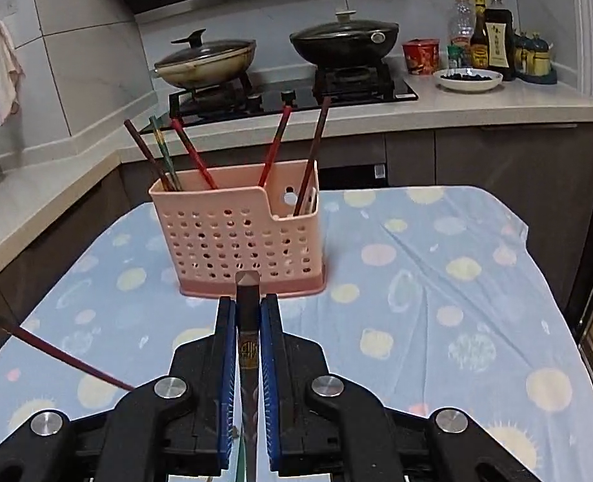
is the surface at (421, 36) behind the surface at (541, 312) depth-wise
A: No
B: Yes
B
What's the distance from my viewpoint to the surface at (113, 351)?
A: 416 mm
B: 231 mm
A
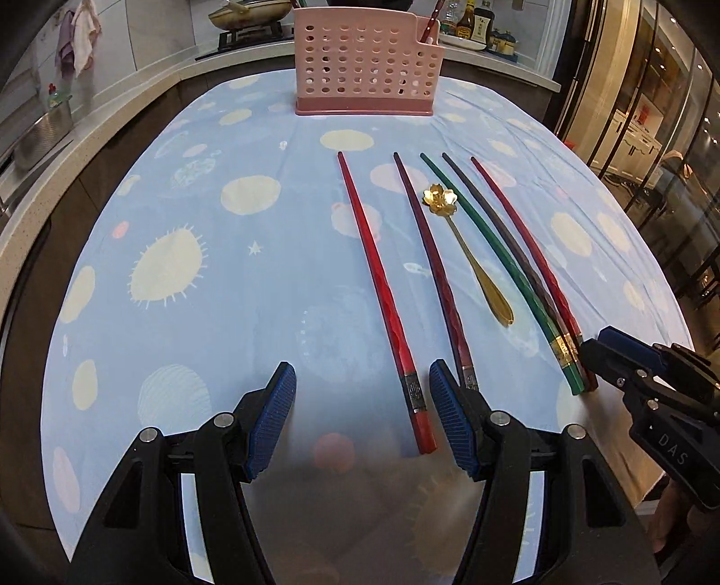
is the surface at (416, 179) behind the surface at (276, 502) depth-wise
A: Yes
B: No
A
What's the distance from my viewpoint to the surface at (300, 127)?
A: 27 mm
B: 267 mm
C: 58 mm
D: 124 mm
B
